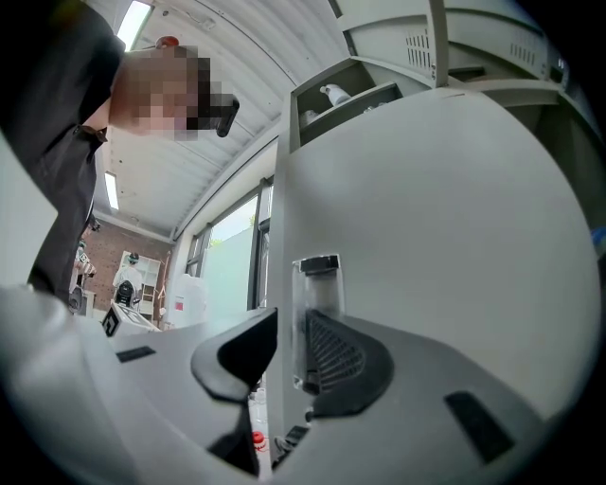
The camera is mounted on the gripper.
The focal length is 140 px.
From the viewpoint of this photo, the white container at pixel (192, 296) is 0.90m away.
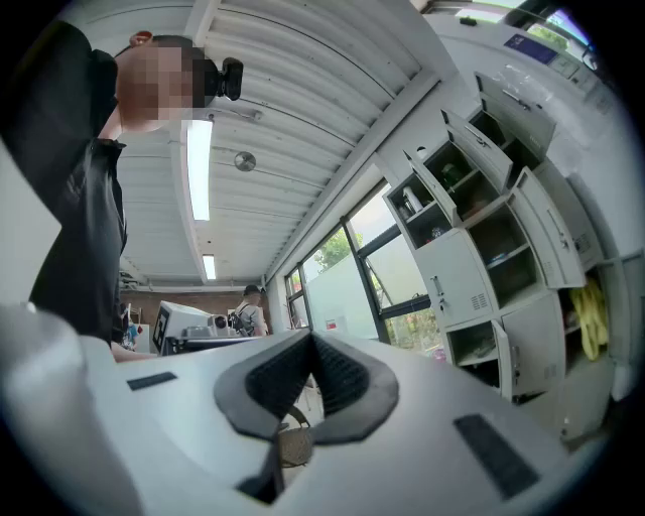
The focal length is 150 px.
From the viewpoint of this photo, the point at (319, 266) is 3.06m away.
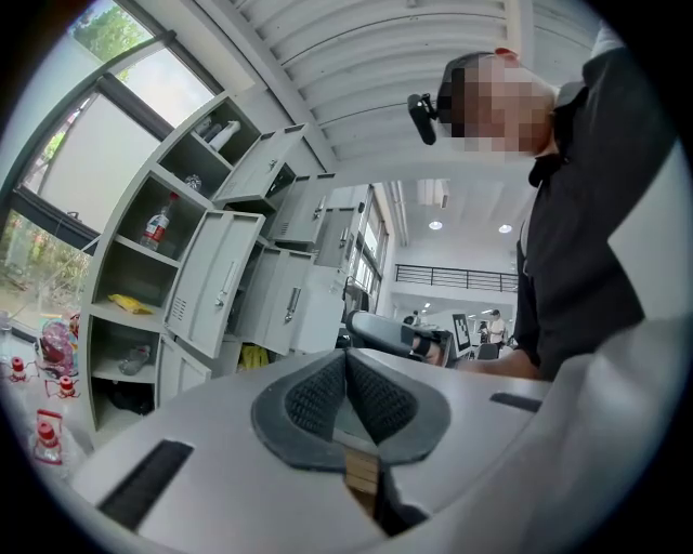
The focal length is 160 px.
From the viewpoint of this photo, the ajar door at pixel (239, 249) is 0.41m away.
